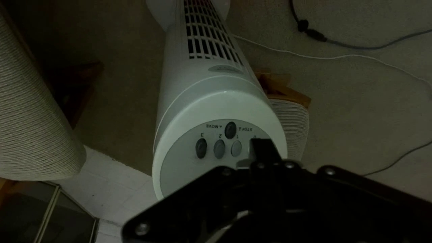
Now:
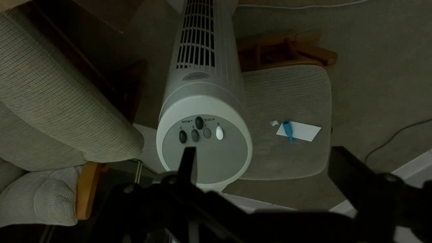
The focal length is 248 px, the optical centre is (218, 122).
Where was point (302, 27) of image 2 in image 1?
[274, 69]
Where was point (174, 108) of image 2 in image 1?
[199, 103]
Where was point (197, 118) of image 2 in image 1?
[230, 124]
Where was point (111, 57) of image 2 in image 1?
[58, 50]
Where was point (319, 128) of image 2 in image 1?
hidden
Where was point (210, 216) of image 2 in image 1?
on the gripper
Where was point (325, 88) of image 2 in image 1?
[303, 129]
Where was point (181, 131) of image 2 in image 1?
[201, 140]
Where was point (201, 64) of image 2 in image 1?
[228, 59]
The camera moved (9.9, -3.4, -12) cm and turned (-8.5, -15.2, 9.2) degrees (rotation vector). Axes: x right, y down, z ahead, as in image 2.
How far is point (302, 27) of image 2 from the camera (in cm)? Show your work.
Same point in image 1: (274, 69)
Lens distortion: small
Corrected for the turn = (274, 69) rotated by (8.5, 15.2, -9.2) degrees = (340, 6)
Disparity in x = 340 − 302 = 38 px
Pixels from centre = 340 − 218 = 122 px
Depth = (focal length × move right − pixels from centre × move ahead) ÷ disparity = (248 × 9.9 − 122 × (-12)) ÷ 38 = (2455.2 − (-1464)) ÷ 38 = 3919.2 ÷ 38 = 103.1 cm
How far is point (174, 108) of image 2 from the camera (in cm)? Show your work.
Same point in image 1: (199, 103)
Lens distortion: small
Corrected for the turn = (199, 103) rotated by (8.5, 15.2, -9.2) degrees = (260, 63)
Disparity in x = 260 − 174 = 86 px
Pixels from centre = 260 − 218 = 42 px
Depth = (focal length × move right − pixels from centre × move ahead) ÷ disparity = (248 × 9.9 − 42 × (-12)) ÷ 86 = (2455.2 − (-504)) ÷ 86 = 2959.2 ÷ 86 = 34.4 cm
